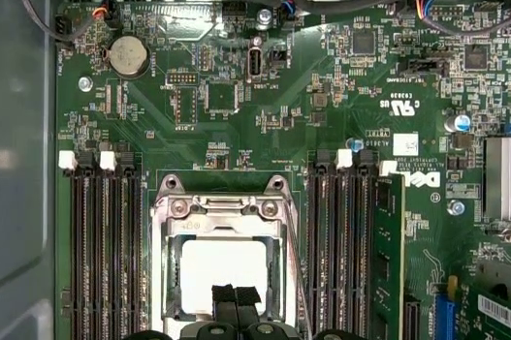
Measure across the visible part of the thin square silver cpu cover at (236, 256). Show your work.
Actual span ≈ 7.7 cm
Opposite edges: (151, 256), (299, 256)
Span in pixels = 299 − 151 = 148 px
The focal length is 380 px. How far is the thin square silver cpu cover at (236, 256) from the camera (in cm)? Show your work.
Depth = focal length × actual span ÷ span in pixels = 380 × 7.7 ÷ 148 = 19.8 cm
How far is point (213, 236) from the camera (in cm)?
19.5
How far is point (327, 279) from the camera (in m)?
0.198
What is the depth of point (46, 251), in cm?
19.8
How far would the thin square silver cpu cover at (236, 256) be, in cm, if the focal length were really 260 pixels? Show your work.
Depth = focal length × actual span ÷ span in pixels = 260 × 7.7 ÷ 148 = 13.5 cm
